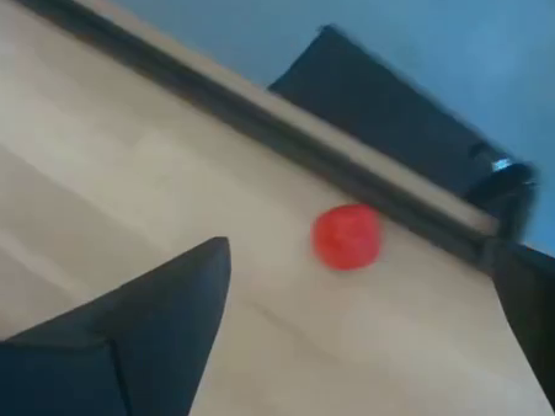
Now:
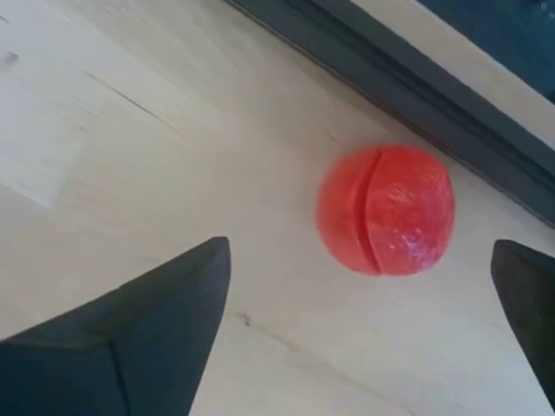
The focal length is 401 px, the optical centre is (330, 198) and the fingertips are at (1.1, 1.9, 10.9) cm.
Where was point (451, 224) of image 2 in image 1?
[379, 242]
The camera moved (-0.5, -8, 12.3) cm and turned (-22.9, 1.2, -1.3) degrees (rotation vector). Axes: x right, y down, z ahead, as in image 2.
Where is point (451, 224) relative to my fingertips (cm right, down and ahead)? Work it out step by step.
In image 1: (379, 242)
Lens distortion: small
Corrected for the turn = (379, 242) rotated by (22.9, -1.2, 1.3) degrees = (373, 79)
Shift in y = 79 − 224 = -145 px
Pixels from centre = 79 − 198 = -119 px
Depth = (focal length × move down − pixels from centre × move ahead) ÷ shift = (401 × (-8) − (-119) × 12.3) ÷ (-145) = (-3208 − (-1463.7)) ÷ (-145) = -1744.3 ÷ (-145) = 12.0 cm
Right of the camera = (x − centre x) × depth ÷ focal length = (451 − 330) × 12.0 ÷ 401 = 3.6 cm
Down from the camera = (y − centre y) × depth ÷ focal length = (224 − 198) × 12.0 ÷ 401 = 0.8 cm
From the fingertips = (right, down, depth) − fingertips = (3.6, 0.8, 12.0) − (1.1, 1.9, 10.9) = (2.5, -1.1, 1.1) cm
Between the fingers? maybe
